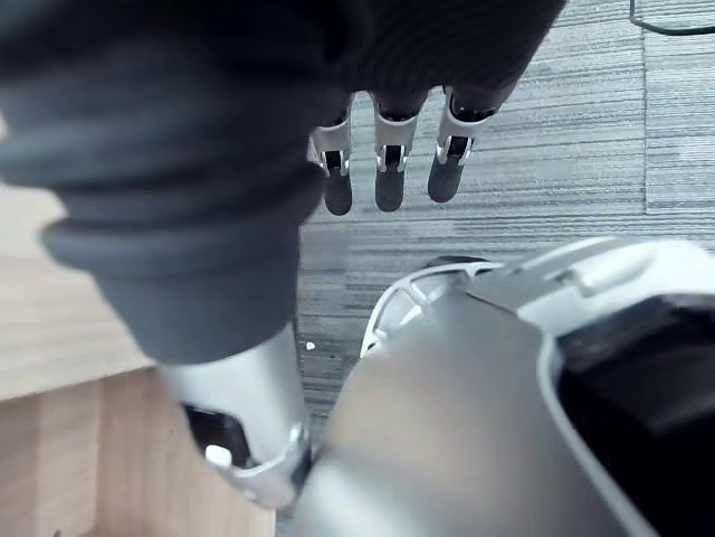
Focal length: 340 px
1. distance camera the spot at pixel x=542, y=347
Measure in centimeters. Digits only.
9.1
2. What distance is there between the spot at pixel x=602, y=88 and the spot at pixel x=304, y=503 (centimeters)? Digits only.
70.7
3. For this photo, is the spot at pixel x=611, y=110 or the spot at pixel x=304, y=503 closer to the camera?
spot at pixel x=304, y=503
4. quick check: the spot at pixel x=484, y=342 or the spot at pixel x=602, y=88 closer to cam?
spot at pixel x=484, y=342
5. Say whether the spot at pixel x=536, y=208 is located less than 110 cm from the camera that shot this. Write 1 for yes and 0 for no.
1
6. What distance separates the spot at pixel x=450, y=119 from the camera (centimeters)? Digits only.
13.9
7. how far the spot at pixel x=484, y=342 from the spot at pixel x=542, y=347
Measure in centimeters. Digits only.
1.5
